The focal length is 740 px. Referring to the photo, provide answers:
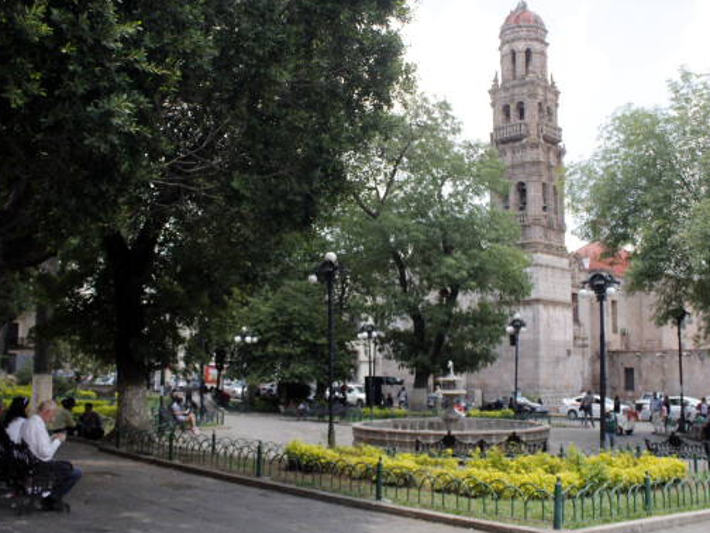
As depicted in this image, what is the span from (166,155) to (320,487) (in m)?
5.92

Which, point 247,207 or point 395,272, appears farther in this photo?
point 395,272

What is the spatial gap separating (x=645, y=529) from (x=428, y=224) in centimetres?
2230

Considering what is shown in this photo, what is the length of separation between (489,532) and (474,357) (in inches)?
901

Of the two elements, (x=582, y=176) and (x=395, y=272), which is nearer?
(x=582, y=176)

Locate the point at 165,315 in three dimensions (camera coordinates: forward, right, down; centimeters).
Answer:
(1882, -479, 123)

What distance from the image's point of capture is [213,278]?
56.3ft

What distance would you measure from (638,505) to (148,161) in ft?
27.2

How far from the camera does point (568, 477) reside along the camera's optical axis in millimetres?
10809

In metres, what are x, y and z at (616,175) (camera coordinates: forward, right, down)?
(25.01, 8.86, -3.08)

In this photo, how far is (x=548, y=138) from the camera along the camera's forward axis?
47.3 m

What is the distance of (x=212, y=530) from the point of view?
29.8 ft

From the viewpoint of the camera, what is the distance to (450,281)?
3063 cm

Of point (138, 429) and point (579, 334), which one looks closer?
point (138, 429)

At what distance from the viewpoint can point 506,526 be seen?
906cm

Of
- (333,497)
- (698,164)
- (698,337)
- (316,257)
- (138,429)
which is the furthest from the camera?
(316,257)

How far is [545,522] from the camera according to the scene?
9.36m

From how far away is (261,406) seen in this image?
37.4 meters

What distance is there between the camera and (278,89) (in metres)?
11.9

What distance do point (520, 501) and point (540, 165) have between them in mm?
37416

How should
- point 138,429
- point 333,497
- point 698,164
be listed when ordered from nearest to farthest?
point 333,497 < point 138,429 < point 698,164

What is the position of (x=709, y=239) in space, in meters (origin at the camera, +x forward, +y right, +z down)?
(21.07, 10.11, -0.79)

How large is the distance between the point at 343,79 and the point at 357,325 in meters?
26.8
